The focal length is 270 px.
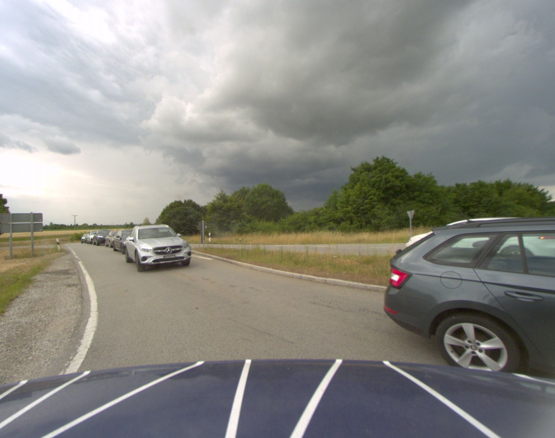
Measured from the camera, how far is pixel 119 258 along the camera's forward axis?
1368cm

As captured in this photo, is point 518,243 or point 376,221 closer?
point 518,243

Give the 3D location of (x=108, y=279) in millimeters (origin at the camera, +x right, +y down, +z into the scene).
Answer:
(-5707, 2023, 8374)

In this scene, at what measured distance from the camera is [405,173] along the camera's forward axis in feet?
114

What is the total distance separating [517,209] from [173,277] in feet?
134

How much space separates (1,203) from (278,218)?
40.9 metres

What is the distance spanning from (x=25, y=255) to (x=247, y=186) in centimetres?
3508

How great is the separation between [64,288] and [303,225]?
2768 centimetres

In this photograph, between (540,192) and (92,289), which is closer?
(92,289)

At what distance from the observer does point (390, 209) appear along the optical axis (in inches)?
1322

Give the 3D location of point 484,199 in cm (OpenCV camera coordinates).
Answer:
(2420, -226, 3491)

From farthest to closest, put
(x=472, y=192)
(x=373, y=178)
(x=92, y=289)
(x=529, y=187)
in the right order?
1. (x=529, y=187)
2. (x=472, y=192)
3. (x=373, y=178)
4. (x=92, y=289)

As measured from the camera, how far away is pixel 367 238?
22802mm

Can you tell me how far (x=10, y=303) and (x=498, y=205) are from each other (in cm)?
4328

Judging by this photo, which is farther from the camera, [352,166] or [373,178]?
[352,166]

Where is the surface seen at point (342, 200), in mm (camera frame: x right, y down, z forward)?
(7545, -2159, 33392)

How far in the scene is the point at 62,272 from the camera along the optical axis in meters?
10.1

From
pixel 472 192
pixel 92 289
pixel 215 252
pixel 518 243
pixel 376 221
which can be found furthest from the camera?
pixel 472 192

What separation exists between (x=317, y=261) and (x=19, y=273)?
12376mm

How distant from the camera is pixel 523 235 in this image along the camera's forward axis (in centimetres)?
331

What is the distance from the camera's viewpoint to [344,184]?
3948 cm

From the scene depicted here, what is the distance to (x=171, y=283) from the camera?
7595 millimetres

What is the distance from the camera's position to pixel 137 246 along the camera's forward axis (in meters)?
8.96
